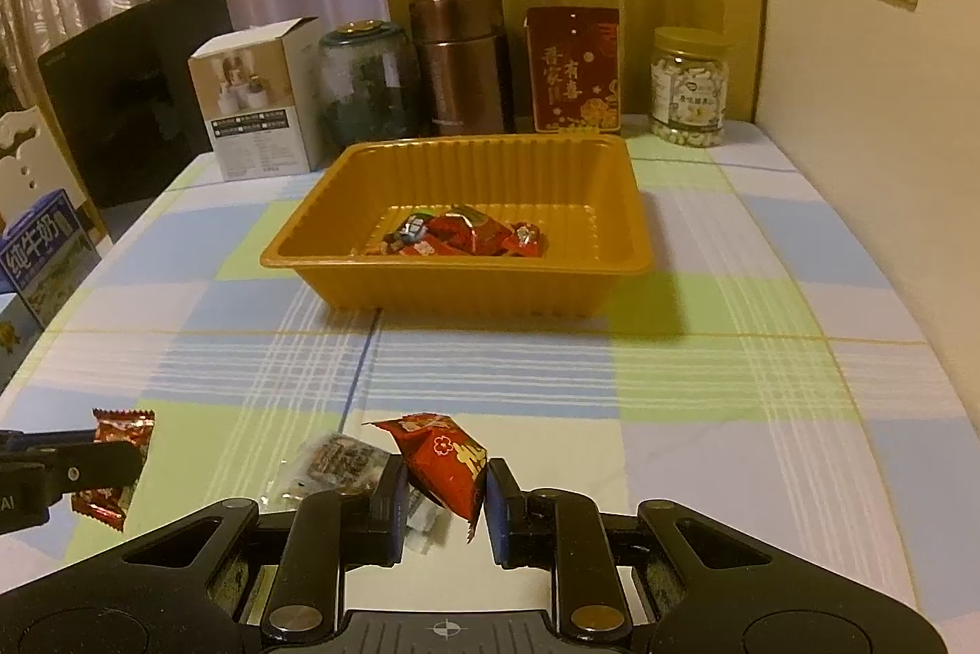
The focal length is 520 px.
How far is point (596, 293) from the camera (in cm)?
32.9
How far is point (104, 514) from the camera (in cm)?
16.4
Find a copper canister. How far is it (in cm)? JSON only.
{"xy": [460, 39], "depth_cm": 49.8}
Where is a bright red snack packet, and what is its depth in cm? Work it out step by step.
Position in the image: (445, 458)
Edges: (421, 482), (470, 437)
Apparent size = √((470 - 421)² + (482 - 437)²) = 67 px
Physical size ≈ 1.8 cm
Depth = focal length × physical size / apparent size = 520 × 1.8 / 67 = 14.0 cm
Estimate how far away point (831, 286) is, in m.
0.348
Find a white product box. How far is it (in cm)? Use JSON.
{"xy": [254, 79], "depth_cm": 51.0}
